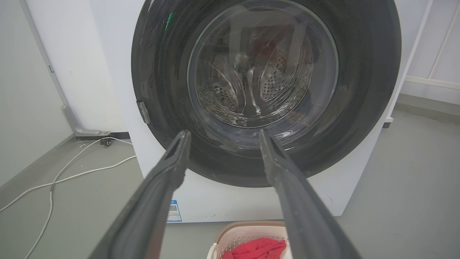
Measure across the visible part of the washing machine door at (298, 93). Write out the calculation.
Physical size ≈ 48.9 cm
Endpoints: (134, 93), (391, 93)
Apparent size = 391 - 134 = 257 px
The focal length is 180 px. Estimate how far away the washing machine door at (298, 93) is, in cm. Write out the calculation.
Depth = focal length * physical size / apparent size = 180 * 48.9 / 257 = 34.2 cm
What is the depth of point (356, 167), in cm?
47.2
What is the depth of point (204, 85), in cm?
39.4
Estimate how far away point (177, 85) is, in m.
0.355
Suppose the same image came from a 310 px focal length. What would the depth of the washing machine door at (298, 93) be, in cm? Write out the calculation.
Depth = focal length * physical size / apparent size = 310 * 48.9 / 257 = 59.0 cm
